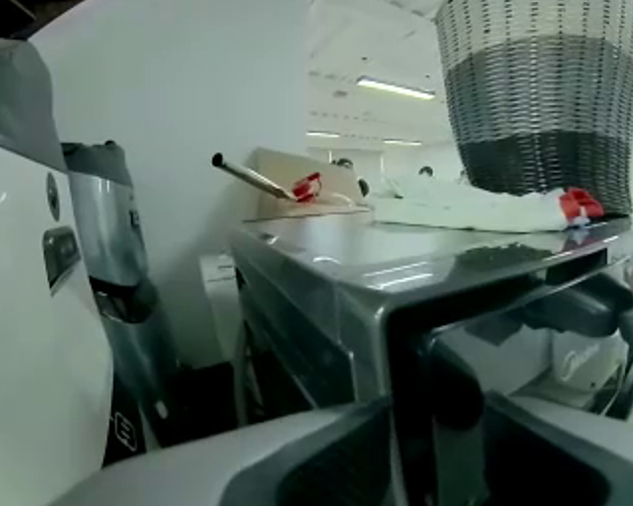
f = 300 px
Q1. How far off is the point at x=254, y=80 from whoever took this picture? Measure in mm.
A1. Approximately 1432 mm.

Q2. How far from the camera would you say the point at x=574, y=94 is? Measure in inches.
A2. 11.5 in.

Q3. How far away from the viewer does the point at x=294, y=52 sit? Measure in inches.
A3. 58.6 in, roughly.

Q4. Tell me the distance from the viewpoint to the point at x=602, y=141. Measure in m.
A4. Looks like 0.296 m.

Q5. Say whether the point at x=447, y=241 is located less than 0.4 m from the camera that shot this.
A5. yes

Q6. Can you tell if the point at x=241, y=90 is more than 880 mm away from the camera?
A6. yes

